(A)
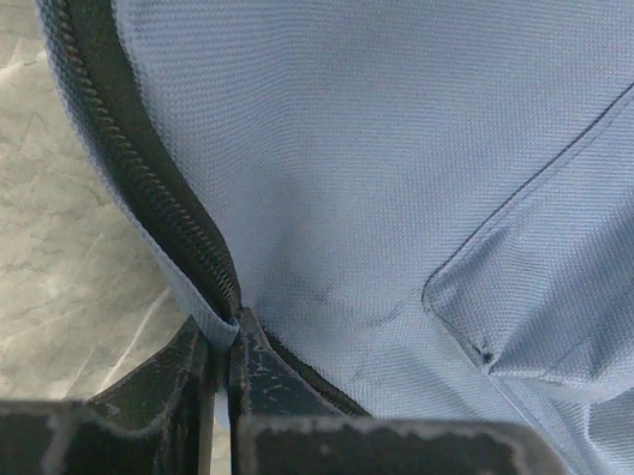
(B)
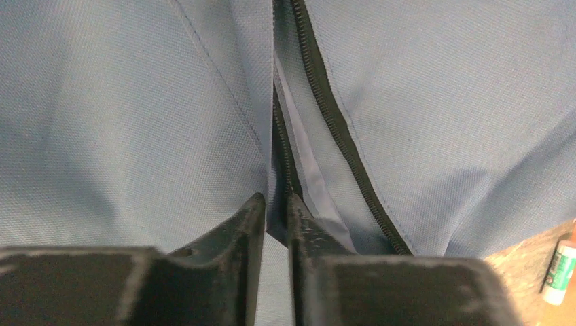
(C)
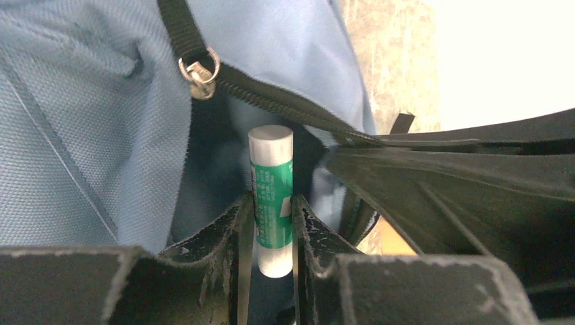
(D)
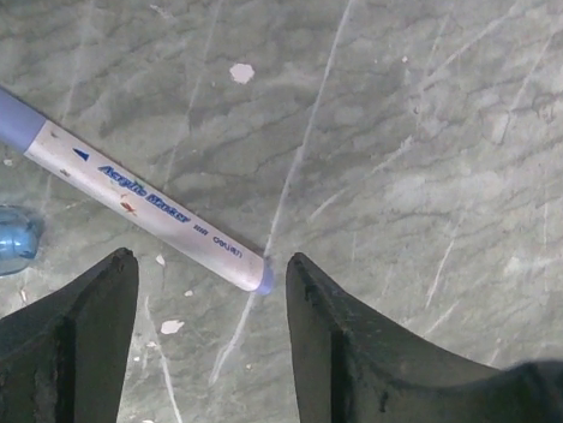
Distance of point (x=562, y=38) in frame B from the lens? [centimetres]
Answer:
15.8
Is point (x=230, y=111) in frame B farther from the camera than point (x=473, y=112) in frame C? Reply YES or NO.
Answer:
NO
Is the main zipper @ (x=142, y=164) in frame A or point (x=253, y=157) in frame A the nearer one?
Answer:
main zipper @ (x=142, y=164) in frame A
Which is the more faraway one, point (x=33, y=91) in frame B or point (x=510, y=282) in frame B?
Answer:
point (x=510, y=282) in frame B
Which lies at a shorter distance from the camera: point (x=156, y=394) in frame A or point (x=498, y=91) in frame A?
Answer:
point (x=156, y=394) in frame A
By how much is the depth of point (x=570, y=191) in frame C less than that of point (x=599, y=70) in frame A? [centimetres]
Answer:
8.5
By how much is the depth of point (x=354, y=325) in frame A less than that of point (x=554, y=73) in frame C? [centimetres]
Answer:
35.0
